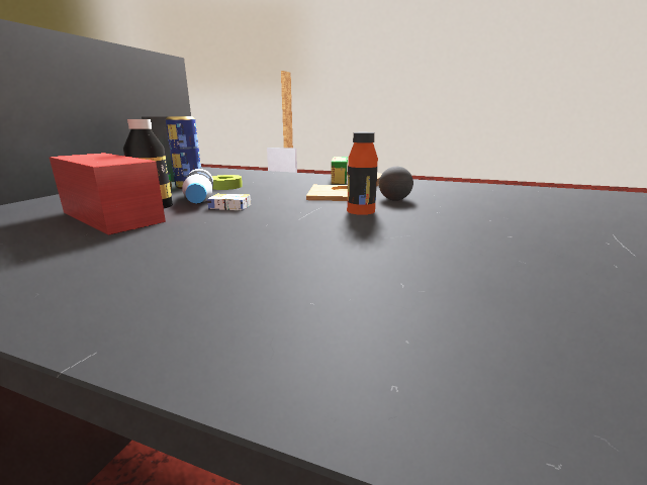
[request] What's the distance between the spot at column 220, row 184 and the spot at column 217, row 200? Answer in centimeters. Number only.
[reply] 15.9
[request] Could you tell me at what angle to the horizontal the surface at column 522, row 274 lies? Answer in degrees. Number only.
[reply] 0
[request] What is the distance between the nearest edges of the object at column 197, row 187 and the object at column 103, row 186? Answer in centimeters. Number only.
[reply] 5.7
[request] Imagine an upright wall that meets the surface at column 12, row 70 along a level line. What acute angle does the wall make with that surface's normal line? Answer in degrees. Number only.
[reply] 90
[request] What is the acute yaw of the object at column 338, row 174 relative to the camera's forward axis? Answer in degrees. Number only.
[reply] 4
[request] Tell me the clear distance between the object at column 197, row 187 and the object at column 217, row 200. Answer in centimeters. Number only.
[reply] 0.7
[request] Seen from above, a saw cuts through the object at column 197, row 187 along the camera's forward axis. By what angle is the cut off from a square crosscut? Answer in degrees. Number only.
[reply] 75
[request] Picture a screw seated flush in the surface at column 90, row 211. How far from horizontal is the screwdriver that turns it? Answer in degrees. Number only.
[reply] 0
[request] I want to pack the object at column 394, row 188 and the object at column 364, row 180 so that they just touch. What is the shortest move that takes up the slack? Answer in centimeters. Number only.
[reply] 4.8
